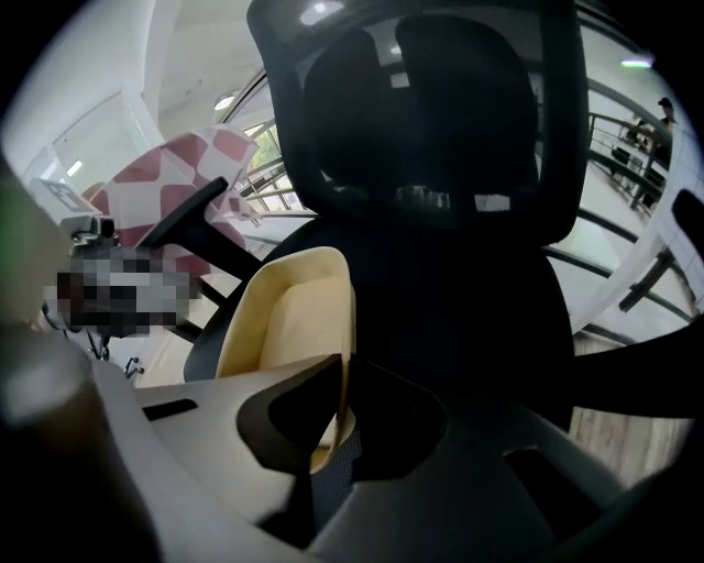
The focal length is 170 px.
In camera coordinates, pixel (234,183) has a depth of 31.8 cm.
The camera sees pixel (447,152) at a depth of 16.7 cm.
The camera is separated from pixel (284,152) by 25.8 cm.
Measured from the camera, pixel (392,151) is 19.9 cm away.
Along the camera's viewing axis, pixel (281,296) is 17.1 cm out.
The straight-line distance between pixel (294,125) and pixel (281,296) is 28.1 cm.
